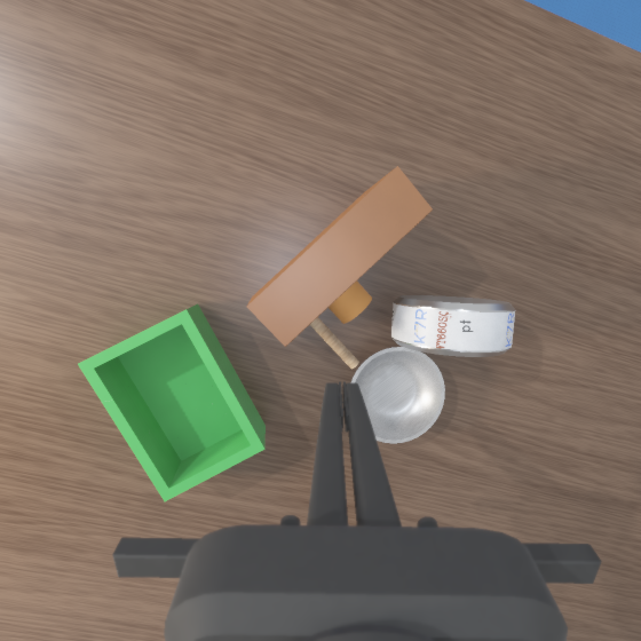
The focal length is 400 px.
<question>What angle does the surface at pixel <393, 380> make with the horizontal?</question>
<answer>Approximately 0°.</answer>
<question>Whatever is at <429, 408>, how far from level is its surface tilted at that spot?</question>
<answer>Approximately 58°.</answer>
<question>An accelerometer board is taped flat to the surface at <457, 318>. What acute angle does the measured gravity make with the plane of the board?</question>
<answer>Approximately 70°.</answer>
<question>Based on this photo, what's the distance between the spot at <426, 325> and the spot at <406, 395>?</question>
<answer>Approximately 4 inches.</answer>
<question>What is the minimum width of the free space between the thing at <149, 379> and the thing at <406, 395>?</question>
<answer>Approximately 3 inches.</answer>
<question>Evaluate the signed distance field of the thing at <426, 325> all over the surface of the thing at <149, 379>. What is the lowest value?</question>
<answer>Approximately 5 inches.</answer>
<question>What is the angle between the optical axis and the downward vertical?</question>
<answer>Approximately 10°.</answer>
